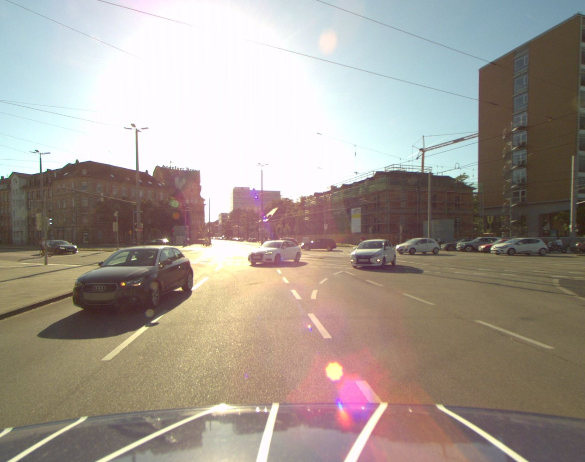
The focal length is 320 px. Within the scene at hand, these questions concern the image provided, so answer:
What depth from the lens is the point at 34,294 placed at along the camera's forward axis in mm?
9330

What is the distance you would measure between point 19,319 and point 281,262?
44.4 feet

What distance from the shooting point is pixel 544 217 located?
62.1 m

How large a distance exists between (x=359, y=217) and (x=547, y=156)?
115 ft

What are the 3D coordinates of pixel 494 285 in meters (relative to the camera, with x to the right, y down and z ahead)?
(7.12, 1.96, 11.61)

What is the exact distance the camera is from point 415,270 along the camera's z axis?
53.0 feet

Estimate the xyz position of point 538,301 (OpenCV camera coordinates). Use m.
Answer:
(6.51, 1.90, 8.81)

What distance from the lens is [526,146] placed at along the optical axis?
6394 centimetres

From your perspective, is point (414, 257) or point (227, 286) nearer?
point (227, 286)

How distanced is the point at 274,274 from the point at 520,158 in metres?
69.7

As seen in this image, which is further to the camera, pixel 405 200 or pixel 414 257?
pixel 405 200

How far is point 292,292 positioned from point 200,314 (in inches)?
131

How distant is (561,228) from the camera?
58252 millimetres

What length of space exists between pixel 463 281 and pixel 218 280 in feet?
31.5

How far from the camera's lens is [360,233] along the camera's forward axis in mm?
58570

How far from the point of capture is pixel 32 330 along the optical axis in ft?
19.1

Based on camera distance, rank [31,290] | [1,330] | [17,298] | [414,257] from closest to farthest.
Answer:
[1,330], [17,298], [31,290], [414,257]

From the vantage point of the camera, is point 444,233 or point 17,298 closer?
point 17,298

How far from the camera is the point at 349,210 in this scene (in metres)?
73.7

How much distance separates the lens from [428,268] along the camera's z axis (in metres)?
17.1

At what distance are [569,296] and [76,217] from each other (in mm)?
80518

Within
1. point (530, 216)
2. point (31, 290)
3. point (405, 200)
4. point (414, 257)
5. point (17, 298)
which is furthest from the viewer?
point (530, 216)

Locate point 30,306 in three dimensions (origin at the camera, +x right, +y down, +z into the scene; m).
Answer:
(-6.49, 1.87, 7.50)
